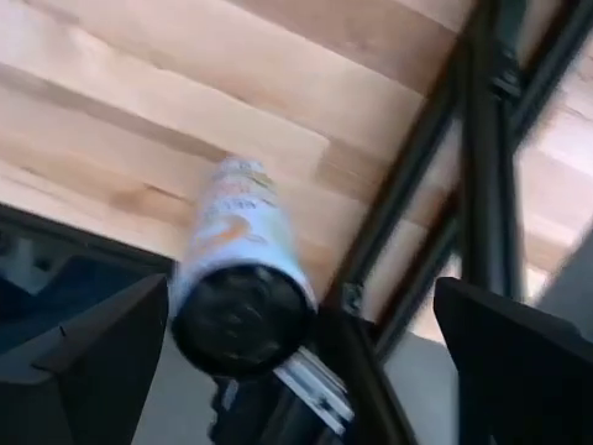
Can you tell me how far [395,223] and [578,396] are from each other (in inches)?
9.40

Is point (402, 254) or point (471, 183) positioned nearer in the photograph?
point (471, 183)

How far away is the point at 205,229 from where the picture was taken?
17.5 centimetres

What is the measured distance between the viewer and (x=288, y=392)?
0.360m

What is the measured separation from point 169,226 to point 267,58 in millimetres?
140

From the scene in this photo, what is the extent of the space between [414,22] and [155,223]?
22.9 cm

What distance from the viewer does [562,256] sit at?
36.1 centimetres

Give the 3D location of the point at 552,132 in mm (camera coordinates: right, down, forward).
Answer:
(192, -67, 311)

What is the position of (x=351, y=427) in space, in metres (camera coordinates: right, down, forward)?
(0.033, 0.123, 0.242)

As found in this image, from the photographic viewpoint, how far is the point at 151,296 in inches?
3.60

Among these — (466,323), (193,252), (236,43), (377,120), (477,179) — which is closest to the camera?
(466,323)

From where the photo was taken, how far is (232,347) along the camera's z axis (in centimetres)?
15.2

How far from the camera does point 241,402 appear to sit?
0.414 metres

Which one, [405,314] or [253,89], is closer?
[253,89]

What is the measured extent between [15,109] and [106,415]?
26.0cm

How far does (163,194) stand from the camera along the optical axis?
0.948ft

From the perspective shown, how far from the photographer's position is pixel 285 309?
152 millimetres
